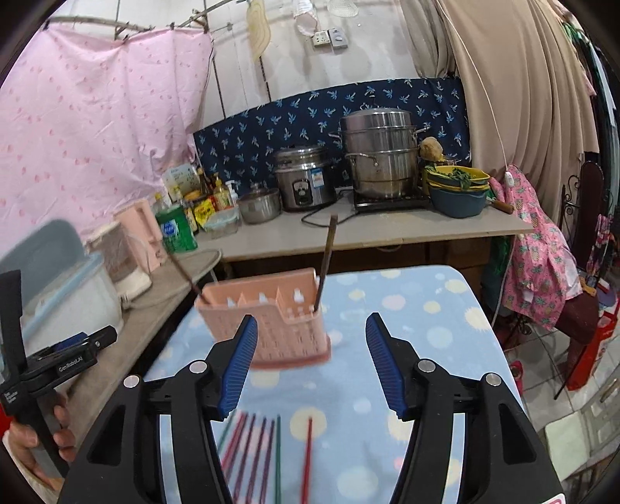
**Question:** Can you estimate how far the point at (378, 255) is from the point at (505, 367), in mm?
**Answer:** 553

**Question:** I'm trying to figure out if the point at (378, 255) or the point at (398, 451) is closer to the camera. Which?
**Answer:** point at (398, 451)

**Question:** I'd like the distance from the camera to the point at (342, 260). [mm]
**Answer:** 789

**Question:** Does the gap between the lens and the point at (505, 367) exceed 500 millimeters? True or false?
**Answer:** False.

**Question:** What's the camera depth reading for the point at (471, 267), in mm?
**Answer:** 764

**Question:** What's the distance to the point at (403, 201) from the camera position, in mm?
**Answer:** 788

